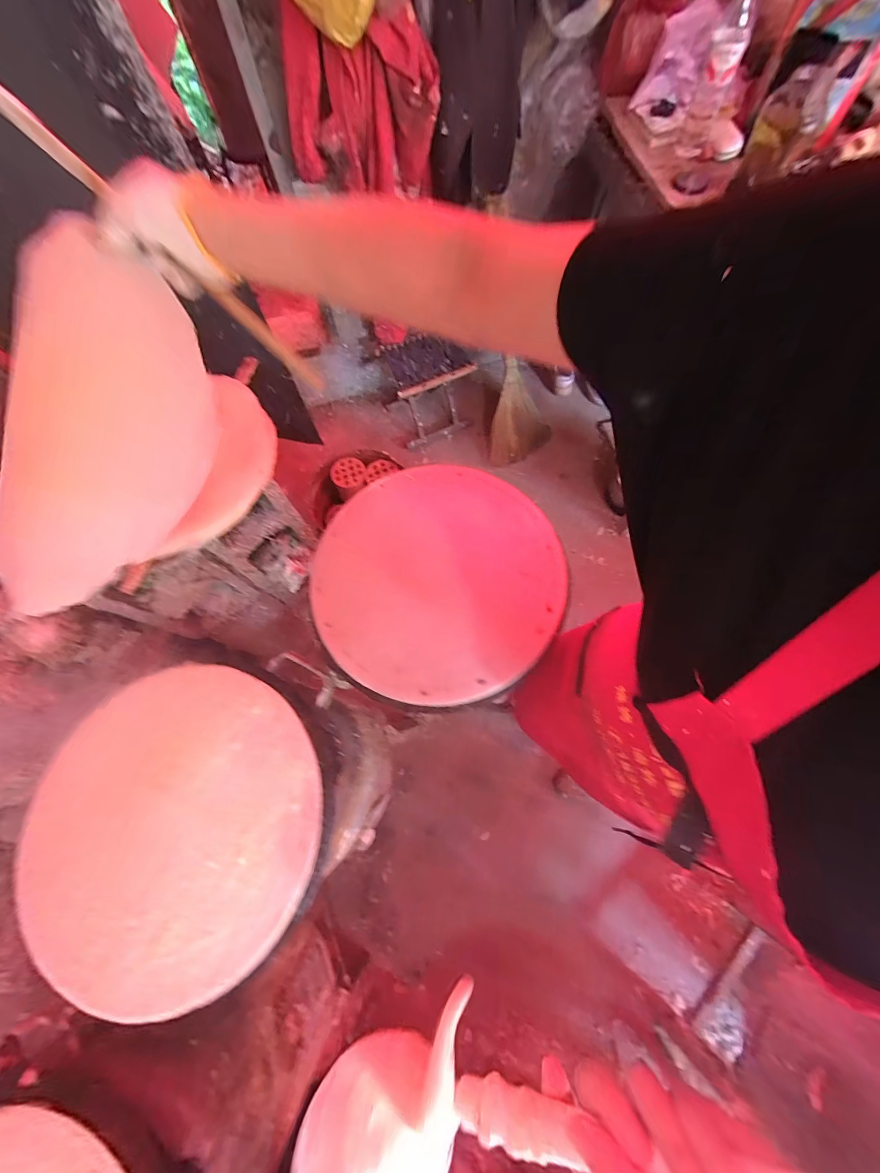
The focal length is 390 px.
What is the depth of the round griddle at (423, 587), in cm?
57.8
